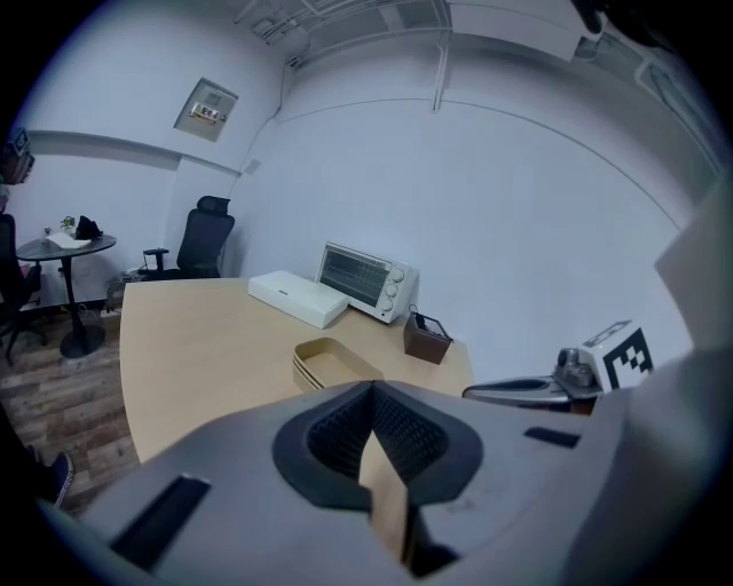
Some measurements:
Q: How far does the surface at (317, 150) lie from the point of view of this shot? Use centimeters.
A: 109.8 cm
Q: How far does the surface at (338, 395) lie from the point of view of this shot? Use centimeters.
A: 9.1 cm
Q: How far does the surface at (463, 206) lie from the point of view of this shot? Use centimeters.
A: 76.3 cm
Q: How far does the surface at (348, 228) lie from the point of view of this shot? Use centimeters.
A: 103.7 cm
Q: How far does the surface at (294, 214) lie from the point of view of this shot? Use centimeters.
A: 122.3 cm
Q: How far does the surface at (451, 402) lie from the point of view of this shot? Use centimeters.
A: 7.4 cm
